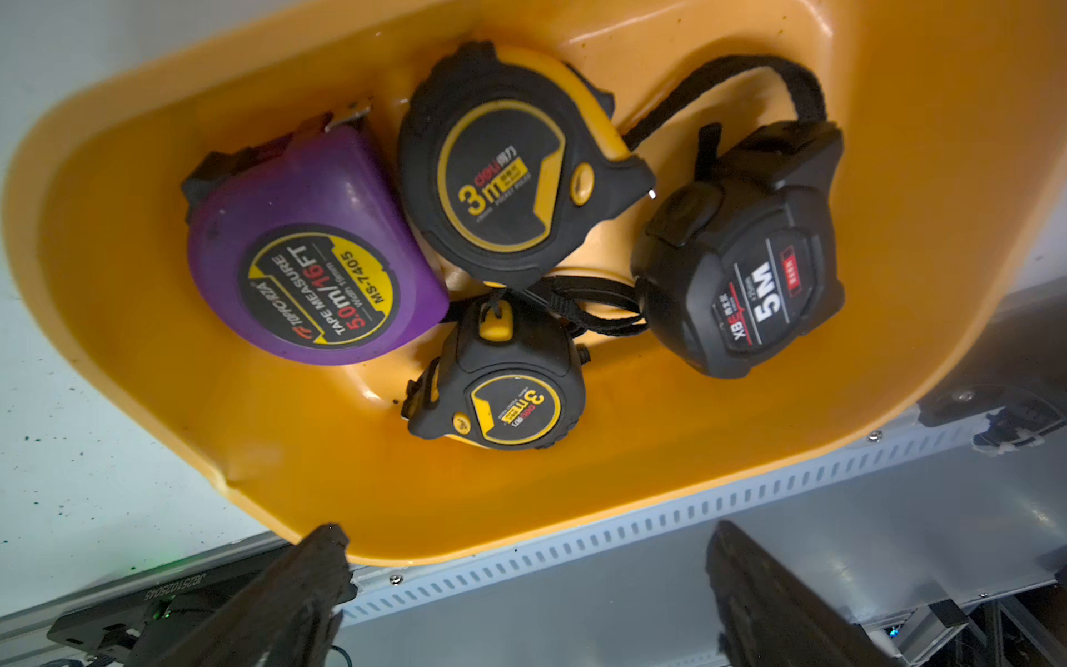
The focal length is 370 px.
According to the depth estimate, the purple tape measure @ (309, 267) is 11.0 cm from the camera.
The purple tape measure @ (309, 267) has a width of 6.2 cm.
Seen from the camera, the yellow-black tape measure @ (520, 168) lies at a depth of 10.3 cm.
